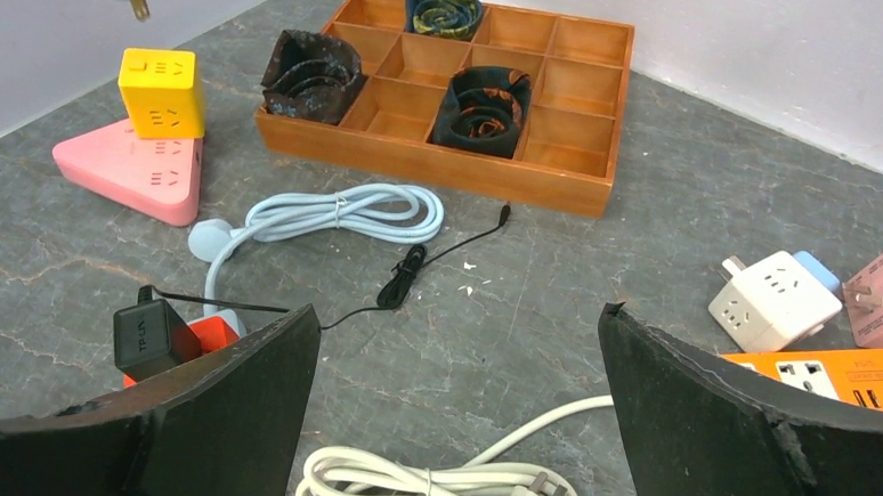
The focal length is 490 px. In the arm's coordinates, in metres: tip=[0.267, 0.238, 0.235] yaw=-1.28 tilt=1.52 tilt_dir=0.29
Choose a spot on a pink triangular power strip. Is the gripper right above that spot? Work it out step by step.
Pink triangular power strip: at (142, 172)
Going straight down, the gripper lands at: (460, 473)
Gap right in the picture: about -0.292 m
Gap up in the picture: about 0.253 m
Picture right, in the arm's axes = (cos(yaw), sin(yaw)) = (cos(-1.28), sin(-1.28)) = (0.287, -0.958)
Picture up, in the arm's axes = (-sin(yaw), cos(yaw)) = (0.958, 0.287)
Move = gap right * picture right + gap up * picture up = -0.292 * (0.287, -0.958) + 0.253 * (0.958, 0.287) = (0.159, 0.352) m
Goal = tip + move = (0.267, 0.238) + (0.159, 0.352) = (0.426, 0.590) m
Length of the move = sqrt(0.159^2 + 0.352^2) = 0.386 m
Lined up (within 0.02 m)? 0.386 >= 0.02, so no
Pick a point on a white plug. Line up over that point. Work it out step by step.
White plug: at (774, 305)
Going straight down, the gripper lands at: (460, 473)
Gap right in the picture: about 0.222 m
Gap up in the picture: about 0.105 m
Picture right, in the arm's axes = (cos(yaw), sin(yaw)) = (cos(-1.28), sin(-1.28)) = (0.287, -0.958)
Picture up, in the arm's axes = (-sin(yaw), cos(yaw)) = (0.958, 0.287)
Move = gap right * picture right + gap up * picture up = 0.222 * (0.287, -0.958) + 0.105 * (0.958, 0.287) = (0.164, -0.183) m
Goal = tip + move = (0.267, 0.238) + (0.164, -0.183) = (0.431, 0.055) m
Length of the move = sqrt(0.164^2 + (-0.183)^2) = 0.246 m
Lined up to begin with (within 0.02 m)? 0.246 >= 0.02, so no
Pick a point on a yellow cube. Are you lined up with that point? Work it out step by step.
Yellow cube: at (159, 81)
Going straight down, the gripper lands at: (460, 473)
Gap right in the picture: about -0.271 m
Gap up in the picture: about 0.313 m
Picture right, in the arm's axes = (cos(yaw), sin(yaw)) = (cos(-1.28), sin(-1.28)) = (0.287, -0.958)
Picture up, in the arm's axes = (-sin(yaw), cos(yaw)) = (0.958, 0.287)
Move = gap right * picture right + gap up * picture up = -0.271 * (0.287, -0.958) + 0.313 * (0.958, 0.287) = (0.222, 0.349) m
Goal = tip + move = (0.267, 0.238) + (0.222, 0.349) = (0.489, 0.587) m
Length of the move = sqrt(0.222^2 + 0.349^2) = 0.414 m
Lined up (within 0.02 m)? 0.414 >= 0.02, so no
